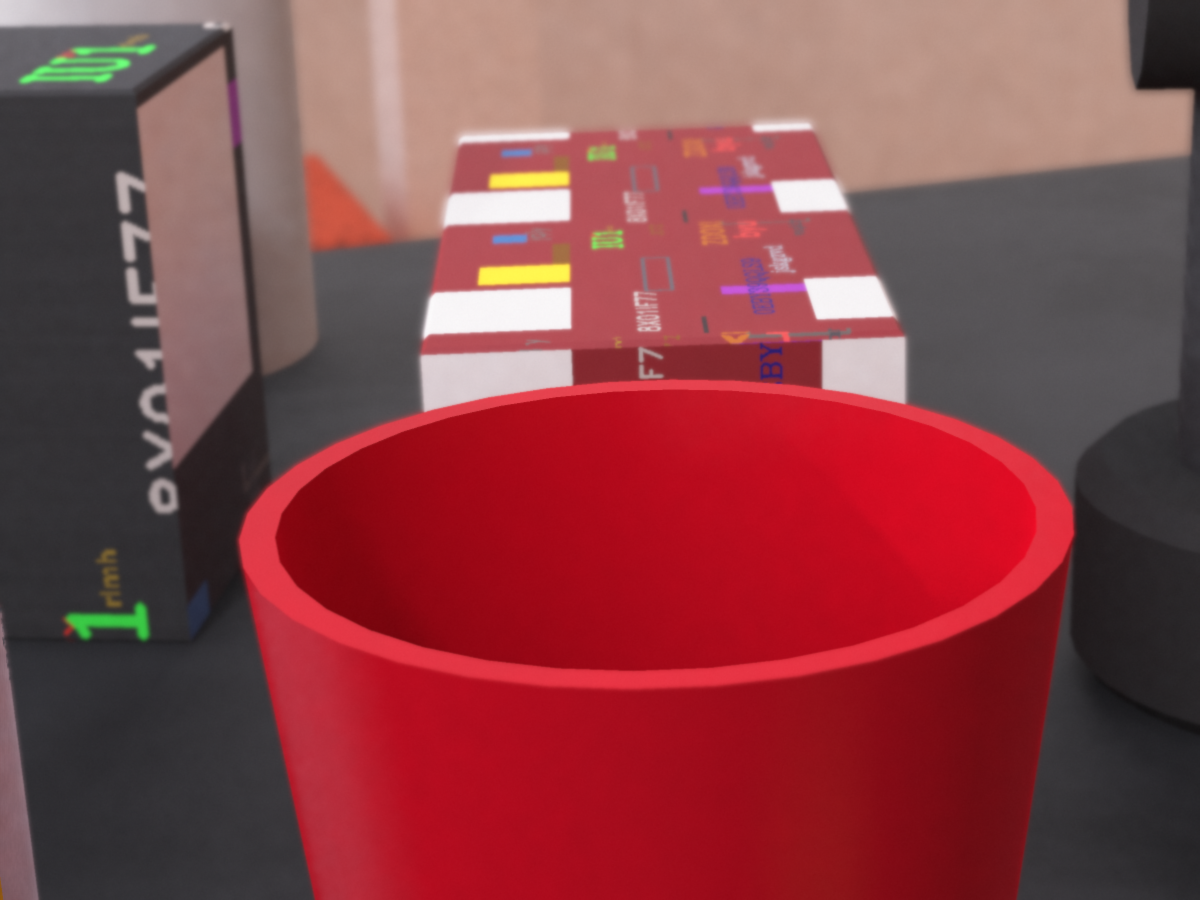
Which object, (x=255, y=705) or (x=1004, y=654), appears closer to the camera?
(x=1004, y=654)

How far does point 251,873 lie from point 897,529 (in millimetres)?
142

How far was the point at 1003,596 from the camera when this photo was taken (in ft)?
0.62

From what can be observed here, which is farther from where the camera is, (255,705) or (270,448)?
(270,448)

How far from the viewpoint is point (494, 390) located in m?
0.33

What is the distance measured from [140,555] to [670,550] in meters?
0.19

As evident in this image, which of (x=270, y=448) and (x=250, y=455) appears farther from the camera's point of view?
(x=270, y=448)

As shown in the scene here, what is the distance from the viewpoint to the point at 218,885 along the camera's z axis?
13.27 inches

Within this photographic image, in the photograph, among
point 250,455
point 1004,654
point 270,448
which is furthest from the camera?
point 270,448

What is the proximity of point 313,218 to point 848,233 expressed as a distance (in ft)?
6.75

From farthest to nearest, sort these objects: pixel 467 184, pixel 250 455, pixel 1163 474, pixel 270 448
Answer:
pixel 270 448 → pixel 250 455 → pixel 467 184 → pixel 1163 474

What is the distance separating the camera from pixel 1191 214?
368mm

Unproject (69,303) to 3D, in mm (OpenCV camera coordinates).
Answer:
(-85, -23, 394)

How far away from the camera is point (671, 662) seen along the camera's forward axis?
24.4 cm

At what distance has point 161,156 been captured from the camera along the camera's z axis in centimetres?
39.4

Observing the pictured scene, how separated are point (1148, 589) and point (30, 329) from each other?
0.18 metres

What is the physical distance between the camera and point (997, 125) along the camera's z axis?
363.3cm

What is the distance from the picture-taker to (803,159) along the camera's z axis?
415 mm

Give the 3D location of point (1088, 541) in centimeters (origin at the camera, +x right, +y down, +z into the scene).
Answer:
(7.5, 1.4, 37.7)

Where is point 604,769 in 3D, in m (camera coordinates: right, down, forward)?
(0.000, 0.023, 0.179)

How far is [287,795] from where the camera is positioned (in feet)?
1.19

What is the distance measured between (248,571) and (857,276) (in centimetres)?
16.6
